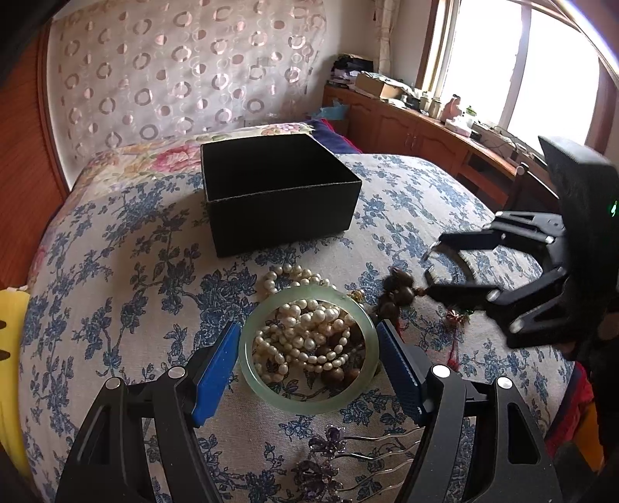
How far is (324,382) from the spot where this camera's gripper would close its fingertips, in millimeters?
40

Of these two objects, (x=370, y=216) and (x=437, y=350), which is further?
(x=370, y=216)

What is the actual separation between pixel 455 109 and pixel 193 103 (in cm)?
194.3

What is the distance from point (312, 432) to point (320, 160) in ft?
0.816

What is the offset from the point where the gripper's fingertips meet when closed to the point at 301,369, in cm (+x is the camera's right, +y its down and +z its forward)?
(-0.5, 3.2, 0.9)

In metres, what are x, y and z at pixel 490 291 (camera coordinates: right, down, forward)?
(0.117, 0.018, 0.120)

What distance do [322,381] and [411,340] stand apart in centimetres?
7.5

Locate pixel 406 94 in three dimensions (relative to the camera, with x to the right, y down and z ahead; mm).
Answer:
(738, -1287, 1361)

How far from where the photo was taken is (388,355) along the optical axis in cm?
9.6

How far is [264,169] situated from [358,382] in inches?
9.73

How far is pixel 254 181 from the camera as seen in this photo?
0.267 metres

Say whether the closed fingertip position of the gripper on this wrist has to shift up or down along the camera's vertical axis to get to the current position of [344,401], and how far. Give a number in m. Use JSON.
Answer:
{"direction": "down", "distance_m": 0.029}

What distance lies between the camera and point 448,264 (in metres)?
0.222

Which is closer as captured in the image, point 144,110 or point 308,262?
point 308,262

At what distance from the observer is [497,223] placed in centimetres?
16.6

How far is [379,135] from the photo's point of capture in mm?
1502

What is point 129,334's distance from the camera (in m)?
0.132

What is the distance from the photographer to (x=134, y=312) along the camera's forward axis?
0.475 feet

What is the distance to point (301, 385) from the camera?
0.436ft

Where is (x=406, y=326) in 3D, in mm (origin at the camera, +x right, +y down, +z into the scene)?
(75, 49, 169)

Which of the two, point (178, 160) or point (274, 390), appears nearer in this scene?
point (274, 390)

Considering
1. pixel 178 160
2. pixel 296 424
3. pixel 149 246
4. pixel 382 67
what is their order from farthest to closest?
pixel 382 67
pixel 178 160
pixel 149 246
pixel 296 424

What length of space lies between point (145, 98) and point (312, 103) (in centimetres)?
148.2

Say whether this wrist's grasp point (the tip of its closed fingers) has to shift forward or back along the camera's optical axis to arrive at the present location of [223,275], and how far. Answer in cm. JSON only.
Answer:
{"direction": "forward", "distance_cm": 5.0}

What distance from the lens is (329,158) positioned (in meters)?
0.228

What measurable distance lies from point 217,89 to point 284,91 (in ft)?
1.907

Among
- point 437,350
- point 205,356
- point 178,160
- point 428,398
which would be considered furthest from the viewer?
point 178,160
